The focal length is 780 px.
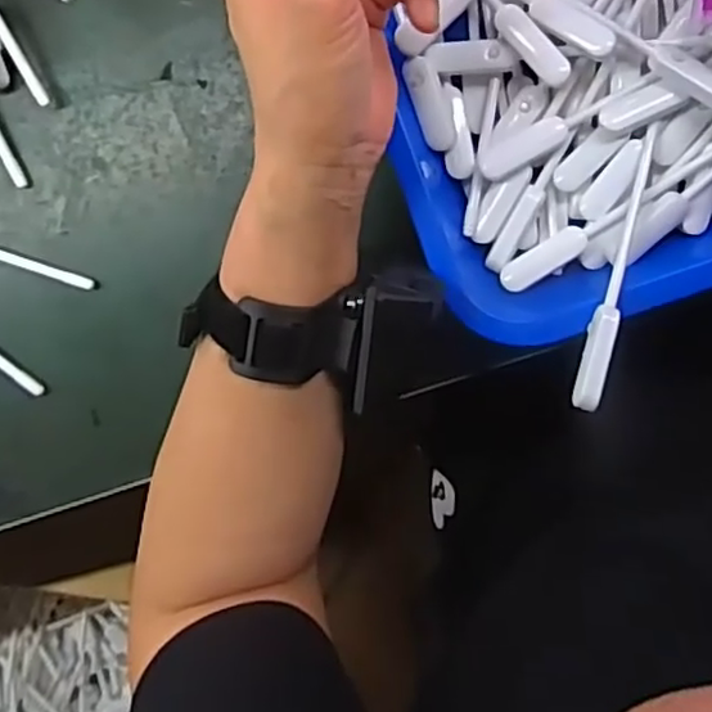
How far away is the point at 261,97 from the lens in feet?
0.94

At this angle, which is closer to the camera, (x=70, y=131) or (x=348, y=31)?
(x=348, y=31)

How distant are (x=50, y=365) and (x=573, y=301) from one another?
0.27 m

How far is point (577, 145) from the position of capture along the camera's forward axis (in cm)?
34.6

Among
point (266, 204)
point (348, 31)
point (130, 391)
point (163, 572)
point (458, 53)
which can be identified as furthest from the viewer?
point (130, 391)

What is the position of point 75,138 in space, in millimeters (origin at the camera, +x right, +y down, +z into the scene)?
(-141, -114, 414)

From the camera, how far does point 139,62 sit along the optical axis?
40.2 cm

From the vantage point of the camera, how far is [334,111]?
280 millimetres

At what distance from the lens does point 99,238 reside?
16.66 inches

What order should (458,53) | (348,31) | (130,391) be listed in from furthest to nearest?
(130,391) > (458,53) > (348,31)

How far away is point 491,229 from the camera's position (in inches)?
14.27

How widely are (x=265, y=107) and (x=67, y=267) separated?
0.18 m

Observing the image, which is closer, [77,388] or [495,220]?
[495,220]

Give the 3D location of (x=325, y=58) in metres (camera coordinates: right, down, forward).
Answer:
(-0.011, -0.106, 0.267)

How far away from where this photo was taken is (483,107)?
0.36m

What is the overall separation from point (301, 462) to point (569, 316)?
0.14m

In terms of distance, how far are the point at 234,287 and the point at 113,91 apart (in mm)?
150

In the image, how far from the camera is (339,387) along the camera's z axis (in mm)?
375

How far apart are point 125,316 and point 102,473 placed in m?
0.08

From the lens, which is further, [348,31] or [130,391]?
[130,391]

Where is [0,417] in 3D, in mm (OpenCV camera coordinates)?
(-176, 25, 443)

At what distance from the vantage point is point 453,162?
36.0 cm

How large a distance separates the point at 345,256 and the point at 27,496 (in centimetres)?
22.5
